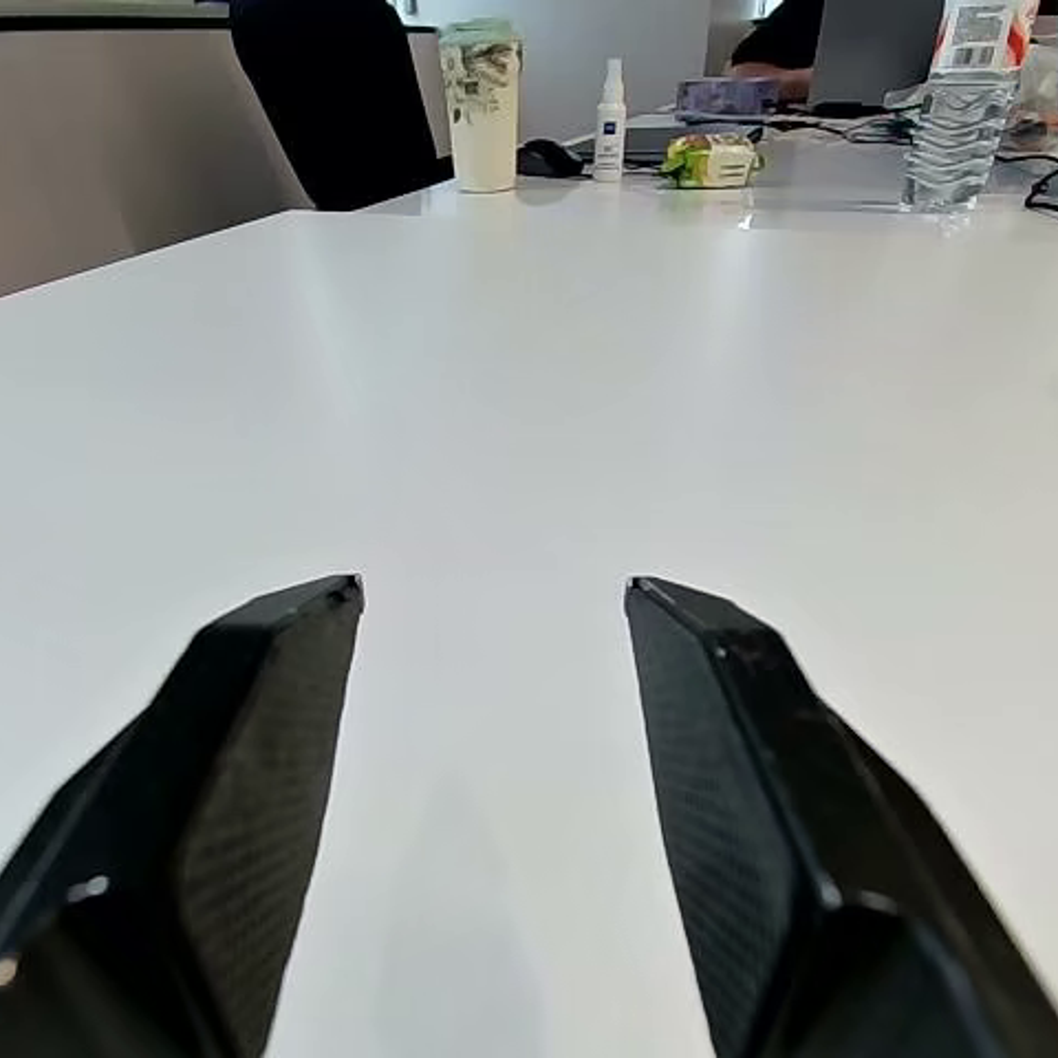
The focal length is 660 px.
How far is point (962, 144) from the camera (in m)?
0.538
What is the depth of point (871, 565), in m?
0.201
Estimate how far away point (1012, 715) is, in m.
0.156
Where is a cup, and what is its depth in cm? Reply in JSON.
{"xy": [483, 69], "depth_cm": 68.0}
